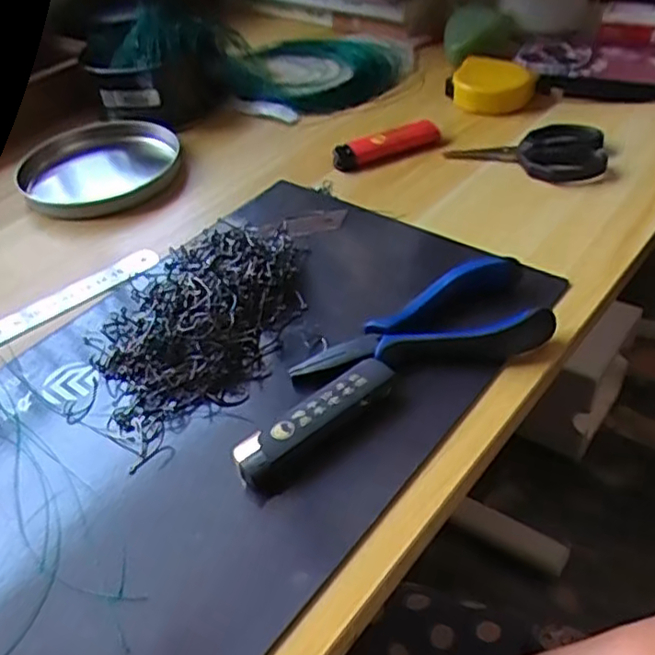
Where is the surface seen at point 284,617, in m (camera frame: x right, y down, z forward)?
(-0.015, 0.099, 0.226)

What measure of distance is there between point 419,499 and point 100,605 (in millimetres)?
122

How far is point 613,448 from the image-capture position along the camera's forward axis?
123.5cm

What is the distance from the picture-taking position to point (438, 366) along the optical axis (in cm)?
30.0

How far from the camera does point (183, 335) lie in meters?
0.31

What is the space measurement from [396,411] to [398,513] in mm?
49

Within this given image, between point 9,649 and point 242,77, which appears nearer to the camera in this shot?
point 9,649

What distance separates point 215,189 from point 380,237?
13.3 centimetres

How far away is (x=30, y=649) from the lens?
22.5cm

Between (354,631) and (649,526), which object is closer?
(354,631)

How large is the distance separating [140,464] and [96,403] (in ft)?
0.15

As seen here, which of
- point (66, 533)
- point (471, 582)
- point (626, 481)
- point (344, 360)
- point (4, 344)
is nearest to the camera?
point (66, 533)

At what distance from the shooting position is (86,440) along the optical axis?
292 millimetres

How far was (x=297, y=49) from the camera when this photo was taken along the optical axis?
60.3 centimetres

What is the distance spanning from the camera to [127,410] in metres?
0.30

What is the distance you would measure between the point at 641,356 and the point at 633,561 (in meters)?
0.43

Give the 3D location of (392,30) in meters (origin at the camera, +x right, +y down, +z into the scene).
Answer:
(0.059, -0.268, 0.598)

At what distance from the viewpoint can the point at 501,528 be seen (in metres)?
1.09

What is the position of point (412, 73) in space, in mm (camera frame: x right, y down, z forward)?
(72, -215, 559)

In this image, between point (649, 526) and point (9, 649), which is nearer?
point (9, 649)

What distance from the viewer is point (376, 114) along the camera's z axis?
0.50 metres

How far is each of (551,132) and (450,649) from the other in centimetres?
37.9

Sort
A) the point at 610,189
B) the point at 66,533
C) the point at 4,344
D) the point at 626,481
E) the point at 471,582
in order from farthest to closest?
the point at 626,481, the point at 471,582, the point at 610,189, the point at 4,344, the point at 66,533
